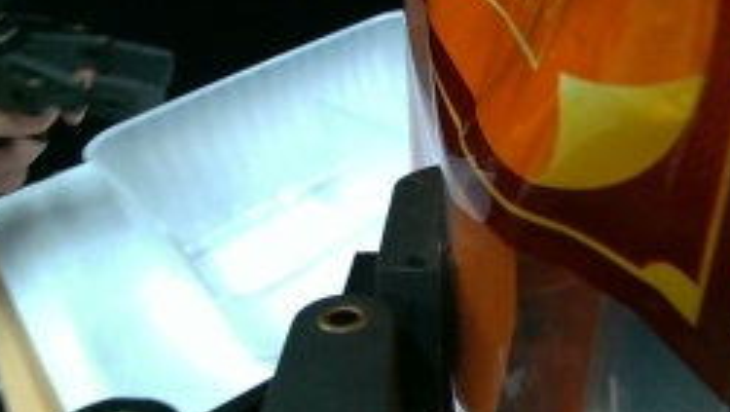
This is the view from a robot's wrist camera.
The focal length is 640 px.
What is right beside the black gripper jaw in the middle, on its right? a shiny orange and dark red package
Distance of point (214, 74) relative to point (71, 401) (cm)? roughly 99.6 centimeters
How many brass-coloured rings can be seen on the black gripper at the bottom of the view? just one
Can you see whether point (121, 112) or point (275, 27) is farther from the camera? Point (275, 27) lies farther out.
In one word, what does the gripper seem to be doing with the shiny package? grasping
